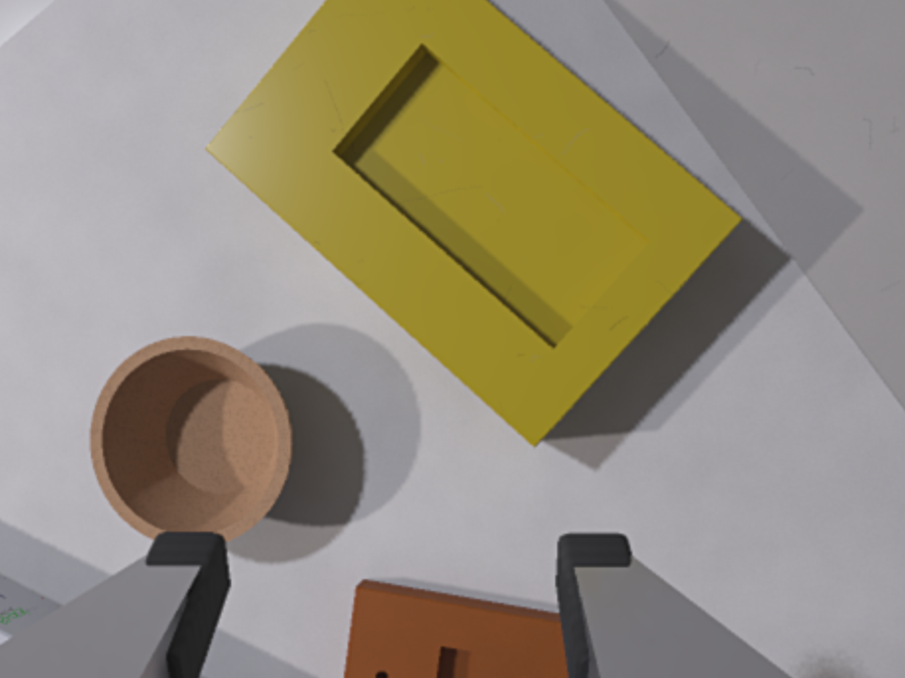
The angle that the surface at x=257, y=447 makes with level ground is 0°.
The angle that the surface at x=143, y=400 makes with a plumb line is 23°.
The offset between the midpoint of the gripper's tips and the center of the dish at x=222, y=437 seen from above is 10 cm.
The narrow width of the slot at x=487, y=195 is 4 cm.
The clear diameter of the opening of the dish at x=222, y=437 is 6 cm.
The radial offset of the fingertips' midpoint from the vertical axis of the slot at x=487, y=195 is 8 cm.
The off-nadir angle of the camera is 9°.
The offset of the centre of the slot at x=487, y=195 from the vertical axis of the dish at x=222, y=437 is 12 cm.
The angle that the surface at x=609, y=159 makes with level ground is 0°.
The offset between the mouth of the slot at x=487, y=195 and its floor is 1 cm.
